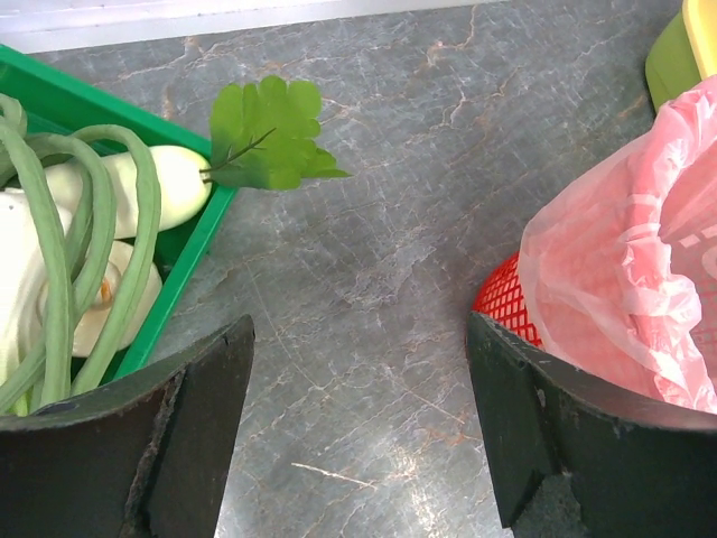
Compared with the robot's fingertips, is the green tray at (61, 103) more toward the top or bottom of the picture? top
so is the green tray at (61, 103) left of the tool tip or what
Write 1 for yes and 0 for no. 1
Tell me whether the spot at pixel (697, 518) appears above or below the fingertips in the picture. below
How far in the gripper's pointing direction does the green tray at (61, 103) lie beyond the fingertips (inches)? 7.9
